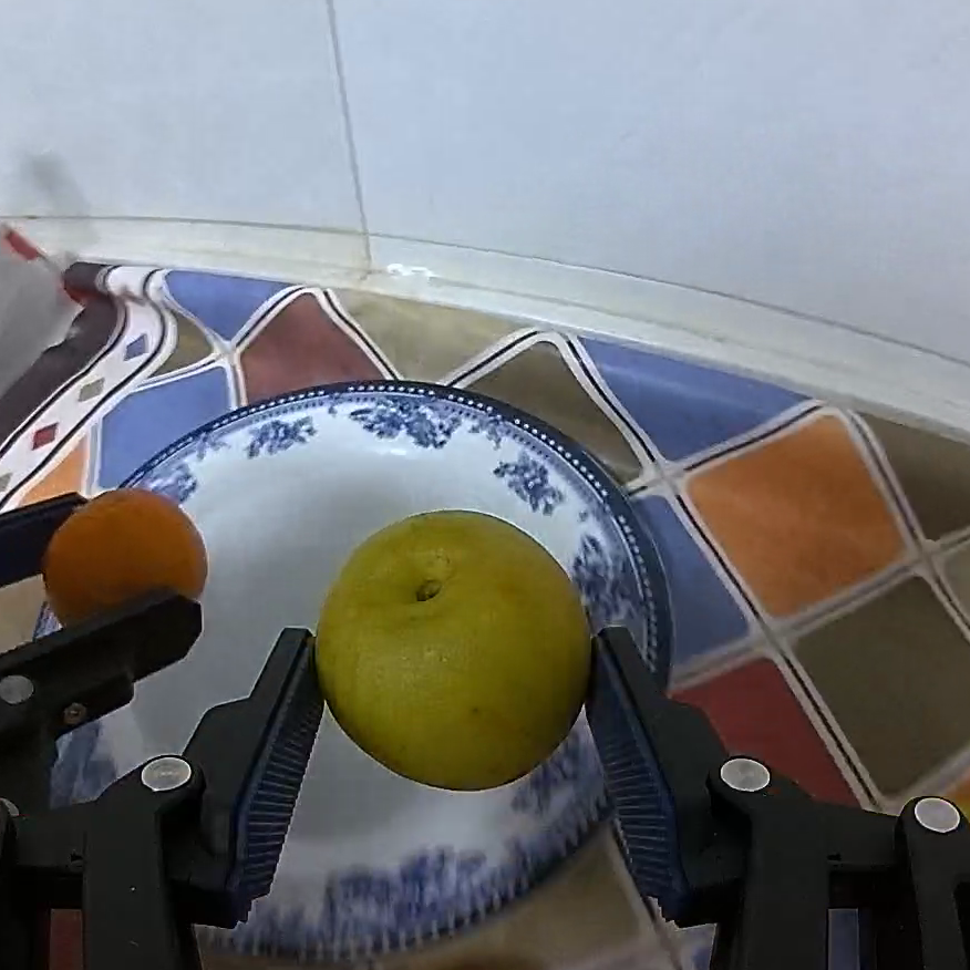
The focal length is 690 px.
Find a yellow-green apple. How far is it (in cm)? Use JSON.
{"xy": [453, 646], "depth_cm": 9.8}
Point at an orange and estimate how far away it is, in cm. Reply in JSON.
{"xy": [126, 554], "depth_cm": 14.0}
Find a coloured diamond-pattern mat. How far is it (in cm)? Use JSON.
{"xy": [943, 585], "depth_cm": 20.6}
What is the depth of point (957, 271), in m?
0.184
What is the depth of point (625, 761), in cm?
8.9
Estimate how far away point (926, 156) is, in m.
0.165
